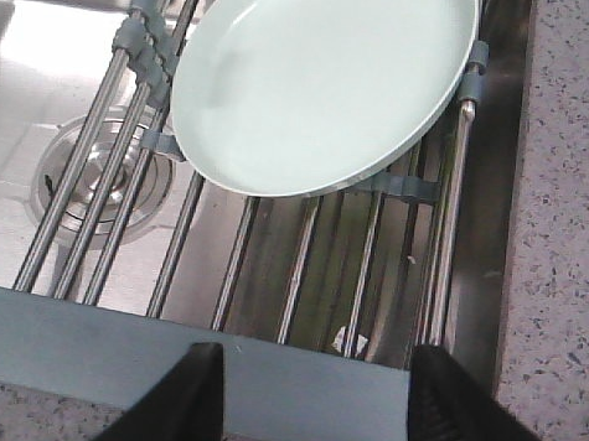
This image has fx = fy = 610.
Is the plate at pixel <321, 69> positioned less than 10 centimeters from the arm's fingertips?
no
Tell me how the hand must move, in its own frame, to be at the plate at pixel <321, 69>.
right 0.5 centimeters, then up 3.1 centimeters, then forward 27.3 centimeters
